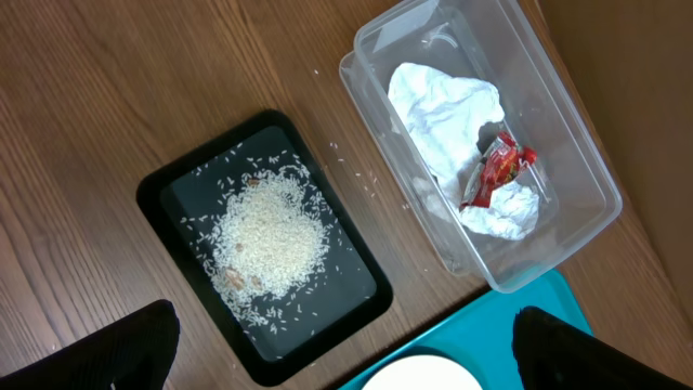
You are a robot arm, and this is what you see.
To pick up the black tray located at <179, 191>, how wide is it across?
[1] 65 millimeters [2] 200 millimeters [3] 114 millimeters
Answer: 2
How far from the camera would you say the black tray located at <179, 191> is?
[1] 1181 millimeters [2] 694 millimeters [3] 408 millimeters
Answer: 3
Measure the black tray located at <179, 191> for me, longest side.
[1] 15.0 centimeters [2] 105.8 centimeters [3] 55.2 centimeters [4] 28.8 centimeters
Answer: 4
